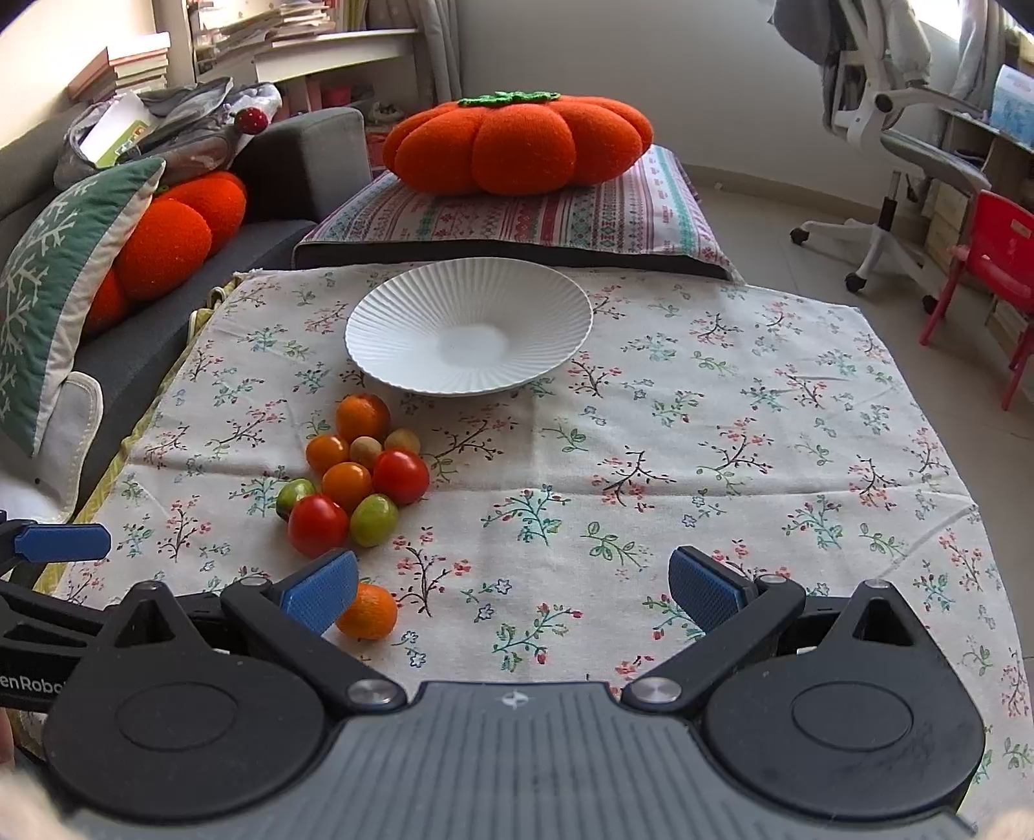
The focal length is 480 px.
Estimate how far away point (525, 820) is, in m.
0.036
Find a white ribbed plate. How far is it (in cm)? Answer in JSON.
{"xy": [479, 325], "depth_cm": 44.9}
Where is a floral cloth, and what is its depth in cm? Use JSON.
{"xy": [744, 424], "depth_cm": 35.6}
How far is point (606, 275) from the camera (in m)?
0.510
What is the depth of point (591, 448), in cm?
34.5
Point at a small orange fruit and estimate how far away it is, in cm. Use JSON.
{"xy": [371, 616], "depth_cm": 23.8}
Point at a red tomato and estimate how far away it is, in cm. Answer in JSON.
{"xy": [400, 473], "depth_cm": 30.6}
